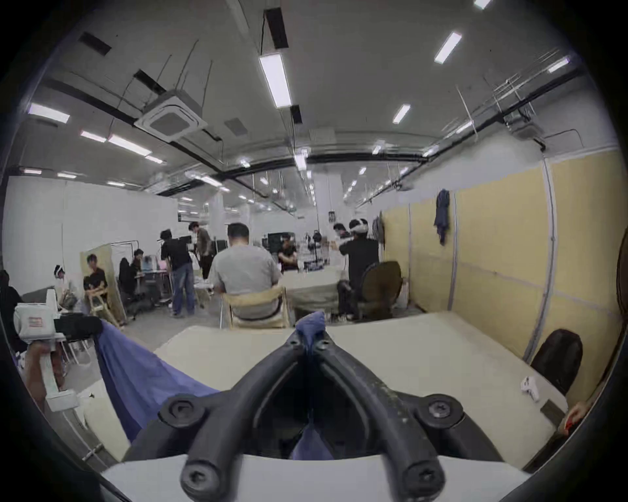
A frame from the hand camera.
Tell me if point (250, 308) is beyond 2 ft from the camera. Yes
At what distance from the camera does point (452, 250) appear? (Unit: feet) 5 ft.
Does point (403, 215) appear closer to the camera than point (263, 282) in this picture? No
